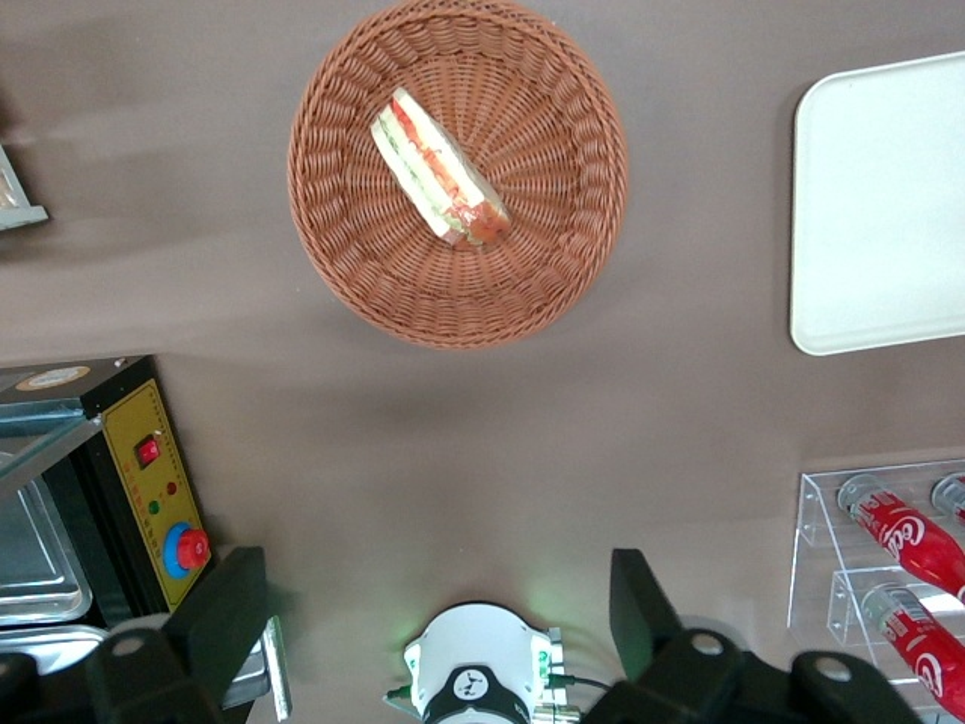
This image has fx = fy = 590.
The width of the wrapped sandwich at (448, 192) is 5.3 cm.
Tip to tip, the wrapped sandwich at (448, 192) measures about 14.5 cm.
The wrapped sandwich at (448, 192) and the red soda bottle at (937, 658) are 57.9 cm apart.
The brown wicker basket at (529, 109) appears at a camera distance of 51.9 cm.
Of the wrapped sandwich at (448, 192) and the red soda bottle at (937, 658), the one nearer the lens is the wrapped sandwich.
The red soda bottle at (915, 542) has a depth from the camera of 55.5 cm.
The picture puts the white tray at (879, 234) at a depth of 56.7 cm.
